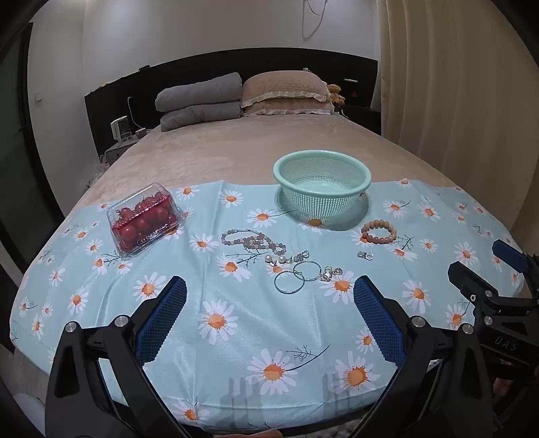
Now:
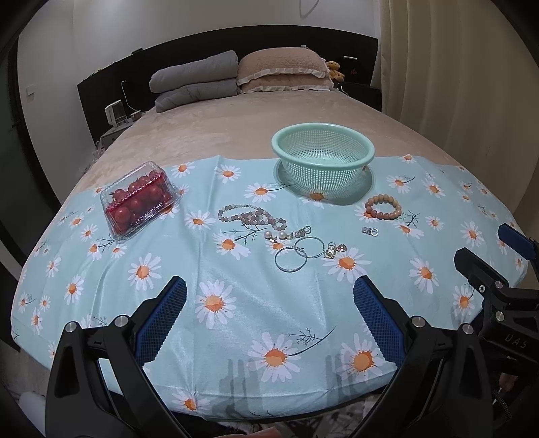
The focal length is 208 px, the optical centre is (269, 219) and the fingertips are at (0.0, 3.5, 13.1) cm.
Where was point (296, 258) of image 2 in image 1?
[294, 281]
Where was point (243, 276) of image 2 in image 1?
[244, 297]
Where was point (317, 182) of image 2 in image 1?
[316, 209]
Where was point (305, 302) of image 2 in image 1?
[302, 321]
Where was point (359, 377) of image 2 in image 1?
[353, 391]
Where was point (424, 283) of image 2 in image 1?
[417, 303]
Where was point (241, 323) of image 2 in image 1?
[241, 340]
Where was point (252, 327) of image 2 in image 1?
[252, 344]
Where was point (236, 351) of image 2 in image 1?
[237, 365]
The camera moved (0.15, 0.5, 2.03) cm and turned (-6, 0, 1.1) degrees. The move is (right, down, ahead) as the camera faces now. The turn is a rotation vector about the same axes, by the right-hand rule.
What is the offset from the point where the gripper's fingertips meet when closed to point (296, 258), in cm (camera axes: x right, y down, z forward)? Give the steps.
Match in image 1: (294, 281)
Lens distortion: small
Without the rotation = (294, 281) rotated by (6, 0, -1.1) degrees = (294, 257)
Disparity in x = 294 − 296 = -2 px, too small to triangulate
Depth ≈ 28.2 cm
Right of the camera = (x − centre x) × depth ÷ focal length = (296 − 269) × 28.2 ÷ 208 = 3.7 cm
Down from the camera = (y − centre y) × depth ÷ focal length = (258 − 219) × 28.2 ÷ 208 = 5.3 cm
From the fingertips = (right, down, depth) − fingertips = (3.7, 5.3, 28.2) − (0.0, 3.5, 13.1) = (3.7, 1.8, 15.1) cm
Between the fingers? no
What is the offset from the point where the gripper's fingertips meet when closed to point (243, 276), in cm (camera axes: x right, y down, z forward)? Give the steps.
Match in image 1: (244, 297)
Lens distortion: small
Without the rotation = (244, 297) rotated by (6, 0, -1.1) degrees = (246, 273)
Disparity in x = 246 − 243 = 3 px, too small to triangulate
Depth ≈ 26.3 cm
Right of the camera ≈ -3.3 cm
Down from the camera ≈ 7.5 cm
From the fingertips = (right, down, depth) − fingertips = (-3.3, 7.5, 26.3) − (0.0, 3.5, 13.1) = (-3.3, 4.0, 13.2) cm
Between the fingers? no
